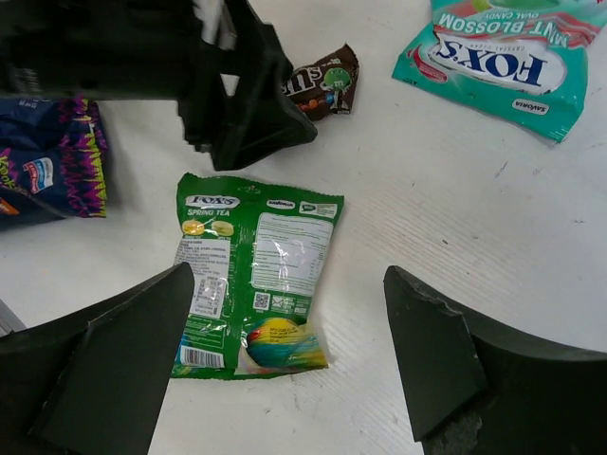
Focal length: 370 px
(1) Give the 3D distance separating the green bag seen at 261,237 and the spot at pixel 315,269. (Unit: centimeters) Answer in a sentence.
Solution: In the real scene, the green bag seen at 261,237 and the spot at pixel 315,269 are separated by 4.7 cm, point to point.
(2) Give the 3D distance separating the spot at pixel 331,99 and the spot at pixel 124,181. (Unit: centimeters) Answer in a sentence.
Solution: In the real scene, the spot at pixel 331,99 and the spot at pixel 124,181 are separated by 21.7 cm, point to point.
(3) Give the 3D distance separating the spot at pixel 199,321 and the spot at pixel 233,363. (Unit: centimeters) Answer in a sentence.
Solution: In the real scene, the spot at pixel 199,321 and the spot at pixel 233,363 are separated by 4.1 cm, point to point.
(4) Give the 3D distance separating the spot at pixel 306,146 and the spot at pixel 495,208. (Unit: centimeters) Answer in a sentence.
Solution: In the real scene, the spot at pixel 306,146 and the spot at pixel 495,208 are separated by 15.9 cm, point to point.
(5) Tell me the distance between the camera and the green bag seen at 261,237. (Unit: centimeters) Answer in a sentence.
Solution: The green bag seen at 261,237 lies at roughly 27.4 cm from the camera.
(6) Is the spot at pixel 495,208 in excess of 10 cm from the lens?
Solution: Yes
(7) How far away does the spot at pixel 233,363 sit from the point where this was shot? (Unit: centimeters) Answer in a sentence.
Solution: Seen from the camera, the spot at pixel 233,363 lies at a depth of 27.5 cm.
